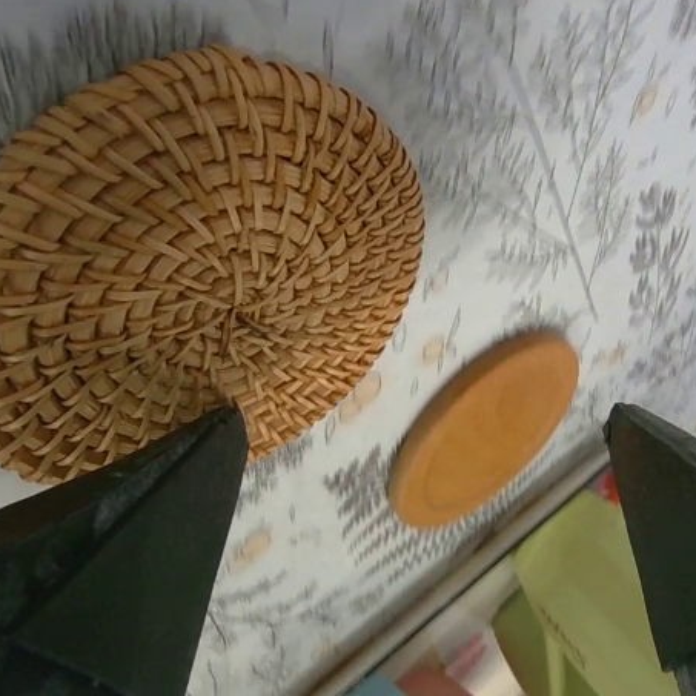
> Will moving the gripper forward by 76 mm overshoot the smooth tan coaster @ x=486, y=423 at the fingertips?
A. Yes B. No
A
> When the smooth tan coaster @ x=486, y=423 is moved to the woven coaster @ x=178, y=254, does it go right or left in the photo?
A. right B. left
B
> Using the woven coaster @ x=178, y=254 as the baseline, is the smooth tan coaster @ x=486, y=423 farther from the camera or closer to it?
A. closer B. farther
B
